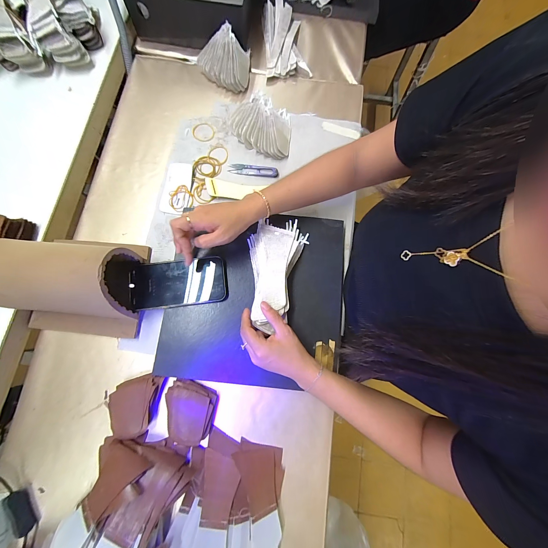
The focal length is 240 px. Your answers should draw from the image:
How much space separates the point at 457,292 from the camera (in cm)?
19.3

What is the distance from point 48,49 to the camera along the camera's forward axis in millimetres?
438

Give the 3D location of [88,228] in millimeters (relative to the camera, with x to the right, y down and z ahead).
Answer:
(-353, -87, 448)

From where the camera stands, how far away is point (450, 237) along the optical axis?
19.7 centimetres

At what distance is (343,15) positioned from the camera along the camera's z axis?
1.878 ft

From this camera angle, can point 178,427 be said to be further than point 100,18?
No

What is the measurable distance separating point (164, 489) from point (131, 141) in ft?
2.045

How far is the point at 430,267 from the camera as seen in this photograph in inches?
8.34

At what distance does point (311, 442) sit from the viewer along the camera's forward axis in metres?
0.399

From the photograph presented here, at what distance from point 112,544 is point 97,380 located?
0.709 feet

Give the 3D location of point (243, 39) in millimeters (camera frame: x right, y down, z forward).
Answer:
(-68, -524, 525)

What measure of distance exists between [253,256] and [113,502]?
39.6cm

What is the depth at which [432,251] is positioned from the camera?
0.697 feet

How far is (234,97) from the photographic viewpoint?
0.518 m

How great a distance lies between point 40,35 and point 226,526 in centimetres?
88.5

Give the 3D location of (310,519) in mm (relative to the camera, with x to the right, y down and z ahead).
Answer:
(59, 395, 379)

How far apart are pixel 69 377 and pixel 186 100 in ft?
1.929

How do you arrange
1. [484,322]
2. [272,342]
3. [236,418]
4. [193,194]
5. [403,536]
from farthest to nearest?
[403,536] → [193,194] → [236,418] → [272,342] → [484,322]

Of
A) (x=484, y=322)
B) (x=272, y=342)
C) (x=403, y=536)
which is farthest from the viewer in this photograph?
(x=403, y=536)

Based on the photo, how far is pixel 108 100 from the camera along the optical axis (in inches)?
19.13

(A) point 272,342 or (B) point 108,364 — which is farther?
(B) point 108,364

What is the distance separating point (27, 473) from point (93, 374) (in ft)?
0.546

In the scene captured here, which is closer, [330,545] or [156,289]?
[156,289]
